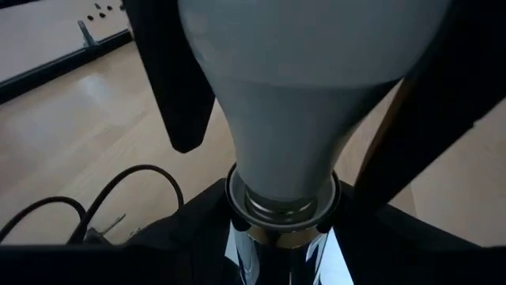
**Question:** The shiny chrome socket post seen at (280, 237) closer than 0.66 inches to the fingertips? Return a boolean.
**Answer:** False

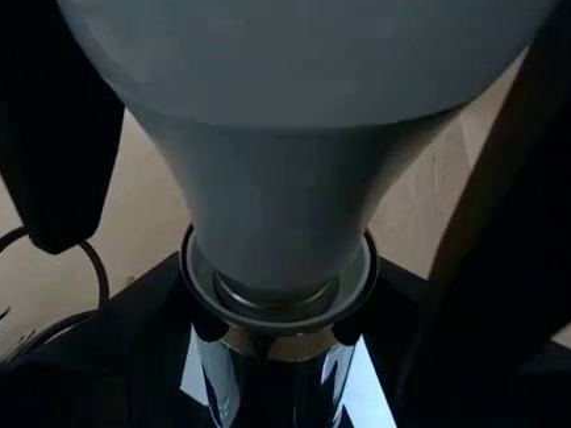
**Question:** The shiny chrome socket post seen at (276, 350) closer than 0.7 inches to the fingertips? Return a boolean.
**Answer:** False

